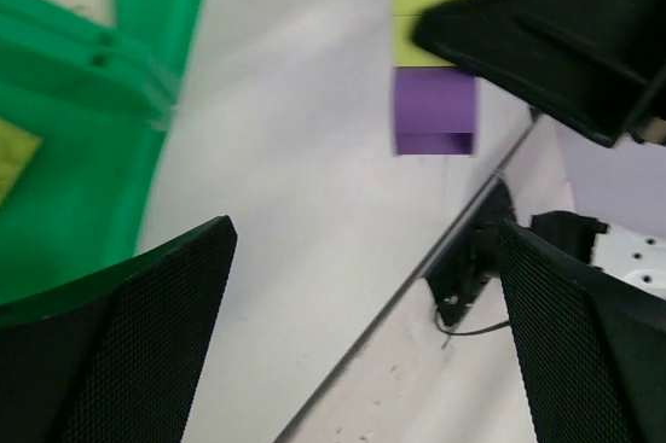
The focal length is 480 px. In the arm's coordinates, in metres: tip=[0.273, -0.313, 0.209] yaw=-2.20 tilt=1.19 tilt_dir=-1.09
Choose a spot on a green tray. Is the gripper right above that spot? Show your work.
Green tray: pixel (91, 88)
Spot straight below the gripper: (148, 220)
Gap right in the image ≈ -0.038 m
Gap up in the image ≈ 0.064 m
Image right, in the arm's axes = (cos(yaw), sin(yaw)) = (cos(-2.20), sin(-2.20)) = (-0.589, -0.808)
Image up, in the arm's axes = (-sin(yaw), cos(yaw)) = (0.808, -0.589)
Move = gap right × image right + gap up × image up = -0.038 × (-0.589, -0.808) + 0.064 × (0.808, -0.589) = (0.074, -0.007) m
Goal = tip + move = (0.273, -0.313) + (0.074, -0.007) = (0.347, -0.320) m
Distance to move = √(0.074² + (-0.007)²) = 0.074 m
Lined up (within 0.02 m)? 0.074 ≥ 0.02, so no
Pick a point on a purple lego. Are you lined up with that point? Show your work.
Purple lego: pixel (435, 98)
Spot straight below the gripper: (148, 220)
Gap right in the image ≈ 0.033 m
Gap up in the image ≈ 0.048 m
Image right, in the arm's axes = (cos(yaw), sin(yaw)) = (cos(-2.20), sin(-2.20)) = (-0.589, -0.808)
Image up, in the arm's axes = (-sin(yaw), cos(yaw)) = (0.808, -0.589)
Move = gap right × image right + gap up × image up = 0.033 × (-0.589, -0.808) + 0.048 × (0.808, -0.589) = (0.019, -0.055) m
Goal = tip + move = (0.273, -0.313) + (0.019, -0.055) = (0.292, -0.368) m
Distance to move = √(0.019² + (-0.055)²) = 0.058 m
Lined up (within 0.02 m)? 0.058 ≥ 0.02, so no
